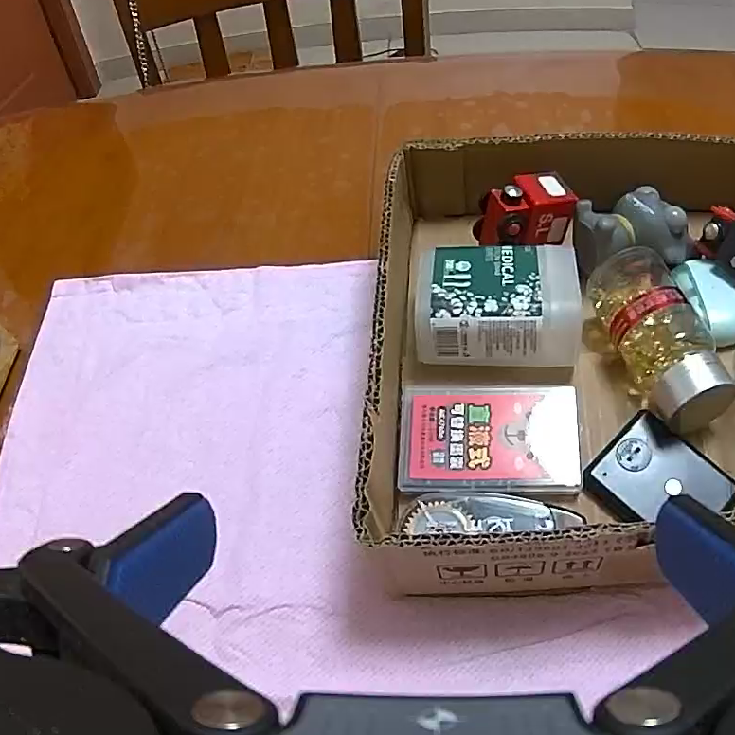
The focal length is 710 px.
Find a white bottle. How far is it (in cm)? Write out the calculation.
Pixel: (497, 305)
Endpoints: (413, 300), (580, 307)
Size in the image = √((580 - 413)² + (307 - 300)²) = 167 px
True size ≈ 8.3 cm
Distance = focal length · true size / size in the image = 710 · 8.3 / 167 = 35.3 cm
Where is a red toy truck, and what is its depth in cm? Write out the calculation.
Pixel: (528, 206)
Endpoints: (480, 209), (574, 209)
Size in the image = 574 - 480 = 94 px
True size ≈ 5.4 cm
Distance = focal length · true size / size in the image = 710 · 5.4 / 94 = 40.8 cm
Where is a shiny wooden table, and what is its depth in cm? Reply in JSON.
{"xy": [161, 172], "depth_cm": 53.1}
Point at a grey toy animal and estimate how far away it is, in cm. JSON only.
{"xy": [644, 224], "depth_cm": 38.6}
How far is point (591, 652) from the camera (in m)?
0.297
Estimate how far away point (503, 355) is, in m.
0.355
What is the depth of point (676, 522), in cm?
12.6
